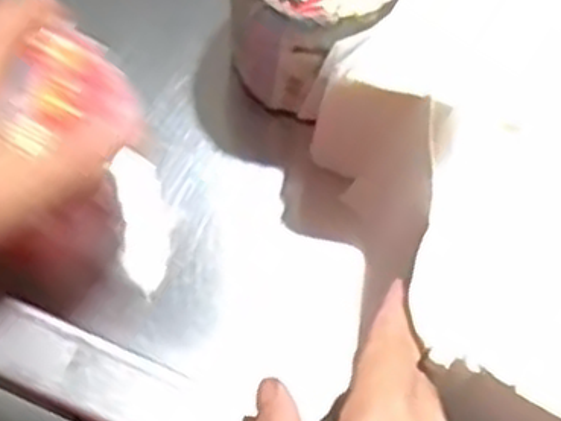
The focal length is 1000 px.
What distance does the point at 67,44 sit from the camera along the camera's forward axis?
0.417 m

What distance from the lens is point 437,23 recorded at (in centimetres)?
42.3

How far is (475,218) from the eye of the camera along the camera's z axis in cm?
40.1

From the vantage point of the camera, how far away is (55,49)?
415 millimetres

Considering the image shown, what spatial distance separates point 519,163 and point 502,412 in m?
0.310

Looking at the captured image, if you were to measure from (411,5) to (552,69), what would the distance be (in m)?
0.066

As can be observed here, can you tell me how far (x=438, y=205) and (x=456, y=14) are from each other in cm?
8.8

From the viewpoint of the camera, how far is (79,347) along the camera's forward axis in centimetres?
41.6

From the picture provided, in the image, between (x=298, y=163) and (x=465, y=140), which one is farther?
(x=298, y=163)

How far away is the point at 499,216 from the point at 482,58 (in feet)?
0.223

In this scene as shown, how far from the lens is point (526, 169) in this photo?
1.358ft

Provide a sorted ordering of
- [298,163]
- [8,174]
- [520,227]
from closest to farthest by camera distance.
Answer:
1. [8,174]
2. [520,227]
3. [298,163]

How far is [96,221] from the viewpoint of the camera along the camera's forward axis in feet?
1.569

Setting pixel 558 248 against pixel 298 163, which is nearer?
pixel 558 248

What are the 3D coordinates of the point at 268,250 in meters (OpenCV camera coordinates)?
(-0.006, 0.019, 0.481)

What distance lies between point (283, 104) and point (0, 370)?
0.627 ft

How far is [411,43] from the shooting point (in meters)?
0.415

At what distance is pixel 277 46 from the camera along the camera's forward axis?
455 millimetres

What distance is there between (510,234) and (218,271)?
0.471ft

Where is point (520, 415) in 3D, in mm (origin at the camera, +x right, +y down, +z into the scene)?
(161, 138, 673)

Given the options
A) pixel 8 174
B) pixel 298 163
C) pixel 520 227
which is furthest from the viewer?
pixel 298 163

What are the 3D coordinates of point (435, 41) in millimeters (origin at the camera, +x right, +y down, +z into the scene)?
(63, -69, 419)
